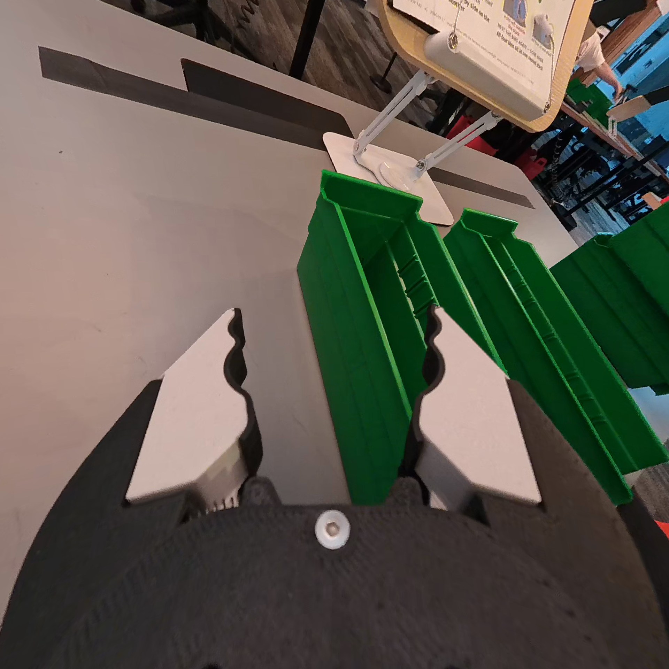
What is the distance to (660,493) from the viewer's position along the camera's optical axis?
1.704m

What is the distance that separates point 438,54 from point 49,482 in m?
0.447

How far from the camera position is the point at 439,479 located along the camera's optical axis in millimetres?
67

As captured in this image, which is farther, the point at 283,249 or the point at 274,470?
the point at 283,249

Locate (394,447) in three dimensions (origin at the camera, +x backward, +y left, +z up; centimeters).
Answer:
(-15.8, -3.4, -6.4)

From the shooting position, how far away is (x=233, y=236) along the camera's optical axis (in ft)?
0.907

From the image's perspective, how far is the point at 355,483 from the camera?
20.4 centimetres

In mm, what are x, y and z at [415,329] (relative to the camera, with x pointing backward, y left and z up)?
(-261, -75, 4)

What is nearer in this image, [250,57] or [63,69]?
[63,69]

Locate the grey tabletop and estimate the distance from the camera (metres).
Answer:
(127, 235), 0.229 metres

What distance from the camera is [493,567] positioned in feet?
0.146

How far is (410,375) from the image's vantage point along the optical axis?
0.861 feet

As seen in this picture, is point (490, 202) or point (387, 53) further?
point (387, 53)

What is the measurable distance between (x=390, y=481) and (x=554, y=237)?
0.841 m

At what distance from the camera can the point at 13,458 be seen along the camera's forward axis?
14.8 centimetres

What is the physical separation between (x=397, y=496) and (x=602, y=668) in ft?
0.104

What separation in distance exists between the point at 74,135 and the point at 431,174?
538 mm

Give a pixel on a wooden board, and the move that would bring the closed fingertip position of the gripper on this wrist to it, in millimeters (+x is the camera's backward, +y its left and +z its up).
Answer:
(407,43), offset (-111, -68, 256)

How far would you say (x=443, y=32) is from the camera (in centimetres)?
26.3

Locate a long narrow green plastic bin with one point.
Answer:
(365, 325)
